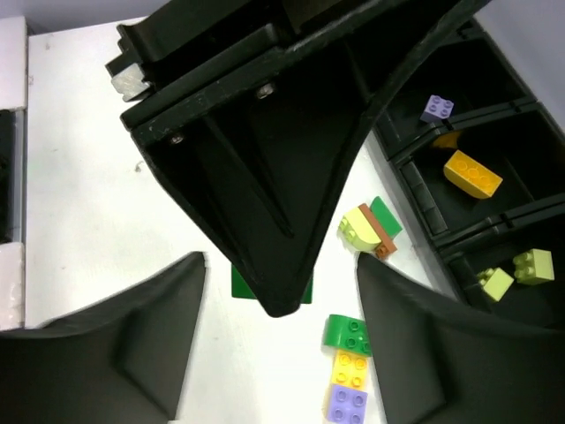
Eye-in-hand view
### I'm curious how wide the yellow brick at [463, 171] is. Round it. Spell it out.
Four centimetres

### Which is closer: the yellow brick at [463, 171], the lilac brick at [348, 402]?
The lilac brick

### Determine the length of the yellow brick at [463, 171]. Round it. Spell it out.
Six centimetres

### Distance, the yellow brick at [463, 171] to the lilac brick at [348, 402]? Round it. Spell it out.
Thirty centimetres

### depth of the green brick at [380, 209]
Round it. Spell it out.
Thirty-nine centimetres

